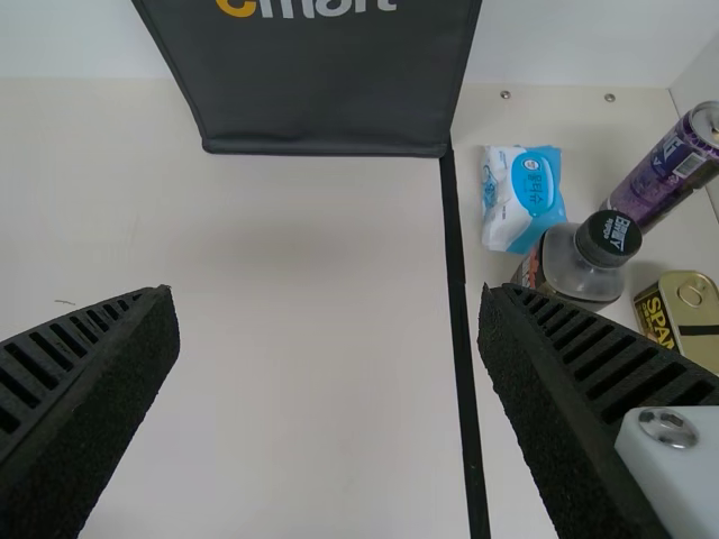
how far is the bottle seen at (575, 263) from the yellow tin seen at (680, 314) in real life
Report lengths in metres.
0.172
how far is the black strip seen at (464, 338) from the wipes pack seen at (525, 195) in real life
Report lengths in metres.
0.161
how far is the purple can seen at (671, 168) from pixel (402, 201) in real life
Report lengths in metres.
0.265
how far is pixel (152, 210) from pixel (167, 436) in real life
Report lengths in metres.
0.254
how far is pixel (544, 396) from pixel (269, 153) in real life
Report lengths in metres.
0.514
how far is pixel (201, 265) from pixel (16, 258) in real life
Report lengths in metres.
0.206
